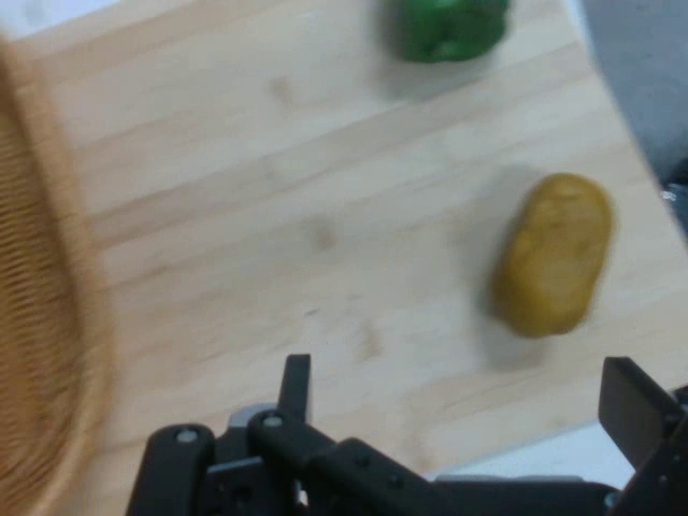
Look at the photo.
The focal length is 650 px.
distance from camera to pixel [481, 315]?
Roughly 38.2 cm

distance from camera to pixel [495, 201]?
Roughly 39.5 cm

distance from camera to pixel [128, 110]?
Roughly 41.8 cm

distance from camera to pixel [92, 99]?
Roughly 42.1 cm

distance from camera to pixel [176, 304]?
Roughly 39.3 cm

distance from camera to pixel [201, 291]?
Roughly 39.4 cm

Give me the depth of pixel [315, 199].
Roughly 40.2 cm

Now find how far pixel [128, 110] is from pixel [495, 201].
Roughly 23.8 cm

